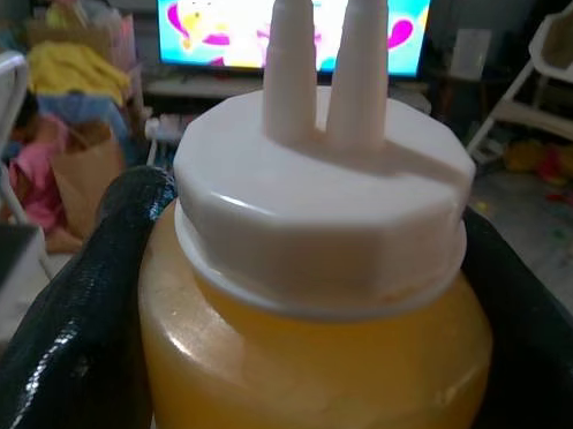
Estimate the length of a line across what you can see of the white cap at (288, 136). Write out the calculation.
Actual size ≈ 4.0 cm
Endpoints: (185, 136), (453, 136)
Size in pixels = 453 - 185 = 268 px
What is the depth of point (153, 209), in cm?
7.1
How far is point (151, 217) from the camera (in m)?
0.069
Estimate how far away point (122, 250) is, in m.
0.064
